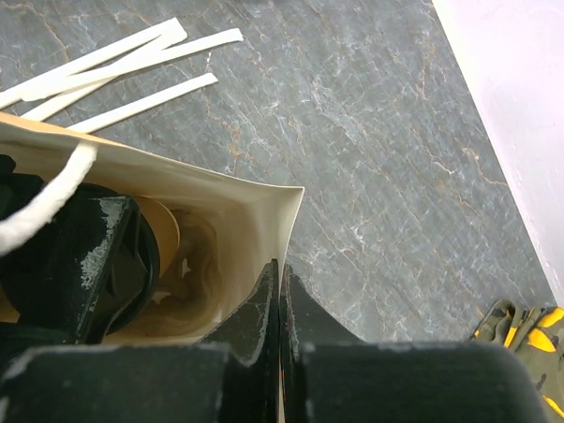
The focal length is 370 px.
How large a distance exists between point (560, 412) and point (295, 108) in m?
0.56

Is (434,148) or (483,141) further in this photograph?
(483,141)

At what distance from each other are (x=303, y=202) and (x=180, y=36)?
23.1cm

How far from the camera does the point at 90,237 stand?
12.9cm

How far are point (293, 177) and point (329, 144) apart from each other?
68 mm

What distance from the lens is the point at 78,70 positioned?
359mm

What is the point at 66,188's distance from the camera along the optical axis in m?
0.13

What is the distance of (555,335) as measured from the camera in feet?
1.66

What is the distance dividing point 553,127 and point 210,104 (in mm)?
477

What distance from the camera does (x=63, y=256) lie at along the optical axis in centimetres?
12.5

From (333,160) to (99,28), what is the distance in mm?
293

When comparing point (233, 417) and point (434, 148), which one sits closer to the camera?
point (233, 417)

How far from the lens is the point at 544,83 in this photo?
1.640ft

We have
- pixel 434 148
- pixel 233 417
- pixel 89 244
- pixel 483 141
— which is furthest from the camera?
pixel 483 141

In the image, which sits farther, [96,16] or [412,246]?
[412,246]

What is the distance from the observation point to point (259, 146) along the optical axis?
426mm

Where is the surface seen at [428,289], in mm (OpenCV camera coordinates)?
(200, 107, 495)

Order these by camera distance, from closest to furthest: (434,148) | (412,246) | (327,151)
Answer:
1. (327,151)
2. (412,246)
3. (434,148)

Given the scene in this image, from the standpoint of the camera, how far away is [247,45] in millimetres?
436

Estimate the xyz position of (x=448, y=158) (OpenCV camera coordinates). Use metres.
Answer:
(0.247, -0.079, 0.539)

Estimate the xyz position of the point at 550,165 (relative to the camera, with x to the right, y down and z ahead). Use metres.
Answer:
(0.399, -0.069, 0.534)

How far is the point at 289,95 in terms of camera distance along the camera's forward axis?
1.474 ft

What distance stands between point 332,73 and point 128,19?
24.6 centimetres
